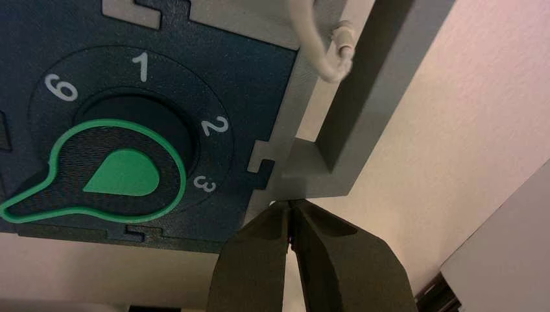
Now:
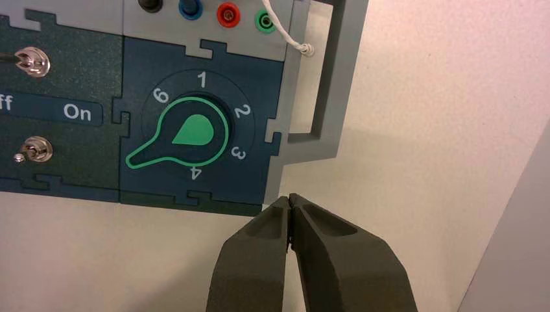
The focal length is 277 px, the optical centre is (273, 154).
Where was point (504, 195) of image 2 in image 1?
[548, 154]
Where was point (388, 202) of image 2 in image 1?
[411, 152]
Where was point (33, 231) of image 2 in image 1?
out of view
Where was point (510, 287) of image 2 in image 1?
[516, 251]
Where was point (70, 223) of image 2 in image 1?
out of view
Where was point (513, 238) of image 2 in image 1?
[540, 202]
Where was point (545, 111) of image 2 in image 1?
out of view
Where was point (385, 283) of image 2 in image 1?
on the gripper
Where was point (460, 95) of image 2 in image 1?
out of view
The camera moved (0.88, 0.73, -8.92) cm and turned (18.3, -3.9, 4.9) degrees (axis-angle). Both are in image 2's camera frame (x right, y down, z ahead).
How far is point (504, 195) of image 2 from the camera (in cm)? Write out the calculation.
In image 1: (548, 154)
Lens distortion: small
Corrected for the turn = (548, 154) rotated by (-18.3, 3.9, -4.9) degrees = (604, 221)
Disparity in x = 604 - 504 = 100 px
Pixels from centre = 604 - 273 = 331 px
Depth = (focal length × move right - pixels from centre × move ahead) / disparity = (277 × 0.88 - 331 × (-8.92)) / 100 = (243.76 - (-2952.52)) / 100 = 3196.28 / 100 = 32.0 cm
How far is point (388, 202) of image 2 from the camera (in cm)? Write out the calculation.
In image 1: (411, 152)
Lens distortion: small
Corrected for the turn = (411, 152) rotated by (-18.3, 3.9, -4.9) degrees = (446, 231)
Disparity in x = 446 - 388 = 58 px
Pixels from centre = 446 - 273 = 173 px
Depth = (focal length × move right - pixels from centre × move ahead) / disparity = (277 × 0.88 - 173 × (-8.92)) / 58 = (243.76 - (-1543.16)) / 58 = 1786.92 / 58 = 30.8 cm
